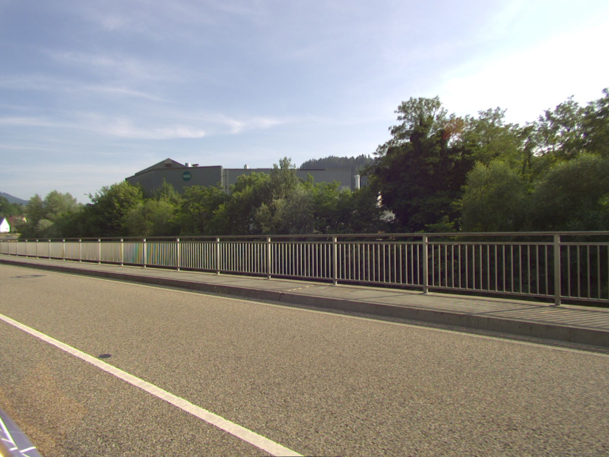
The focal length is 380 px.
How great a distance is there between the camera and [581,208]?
25.0 m

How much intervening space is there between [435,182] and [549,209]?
12.1 meters

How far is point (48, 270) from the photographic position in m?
16.9

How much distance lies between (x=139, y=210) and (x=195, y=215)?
1663 cm

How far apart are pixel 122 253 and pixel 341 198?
27563mm

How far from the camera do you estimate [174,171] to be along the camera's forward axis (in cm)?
7810

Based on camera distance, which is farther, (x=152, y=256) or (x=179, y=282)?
(x=152, y=256)

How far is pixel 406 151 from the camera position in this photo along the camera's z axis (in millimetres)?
37161

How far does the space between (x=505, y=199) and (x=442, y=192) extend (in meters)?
7.32

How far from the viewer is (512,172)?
28.8 meters

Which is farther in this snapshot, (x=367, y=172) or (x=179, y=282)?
(x=367, y=172)

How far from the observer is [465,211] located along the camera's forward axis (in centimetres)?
3020

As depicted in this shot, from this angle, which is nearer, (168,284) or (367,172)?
(168,284)

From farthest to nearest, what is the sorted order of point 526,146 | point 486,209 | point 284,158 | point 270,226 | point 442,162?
point 526,146 → point 284,158 → point 270,226 → point 442,162 → point 486,209

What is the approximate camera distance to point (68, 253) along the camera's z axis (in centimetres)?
1986

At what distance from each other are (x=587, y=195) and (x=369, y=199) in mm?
16760

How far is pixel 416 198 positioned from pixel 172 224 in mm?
32303

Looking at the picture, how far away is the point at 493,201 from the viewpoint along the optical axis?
28.7 m

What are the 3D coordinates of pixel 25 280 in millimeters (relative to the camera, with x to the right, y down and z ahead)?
(-9522, 1742, 12821)

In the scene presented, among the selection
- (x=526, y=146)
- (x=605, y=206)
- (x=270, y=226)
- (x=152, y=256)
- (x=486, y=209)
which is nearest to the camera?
(x=152, y=256)

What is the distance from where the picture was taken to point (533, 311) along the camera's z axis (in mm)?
28915

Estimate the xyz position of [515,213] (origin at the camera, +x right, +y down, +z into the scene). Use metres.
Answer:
(15.42, -1.11, 28.03)

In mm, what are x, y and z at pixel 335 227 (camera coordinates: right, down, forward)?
(3077, -83, 38071)
